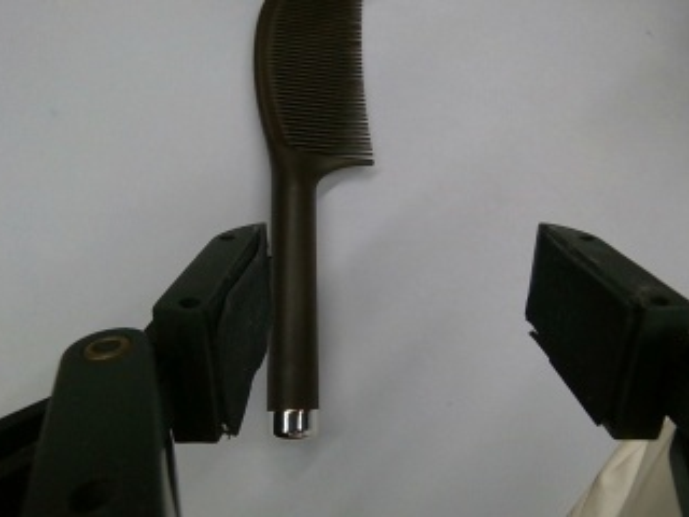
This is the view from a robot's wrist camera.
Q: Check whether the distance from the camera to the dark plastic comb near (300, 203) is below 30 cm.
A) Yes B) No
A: A
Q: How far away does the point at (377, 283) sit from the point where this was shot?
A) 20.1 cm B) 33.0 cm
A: A
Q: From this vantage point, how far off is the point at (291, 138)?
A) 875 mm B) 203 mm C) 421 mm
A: B
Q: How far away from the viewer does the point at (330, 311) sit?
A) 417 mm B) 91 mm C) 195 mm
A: C
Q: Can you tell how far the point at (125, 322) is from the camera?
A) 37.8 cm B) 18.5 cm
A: B
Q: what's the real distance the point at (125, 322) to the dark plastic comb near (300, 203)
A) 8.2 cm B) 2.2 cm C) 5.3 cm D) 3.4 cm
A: A
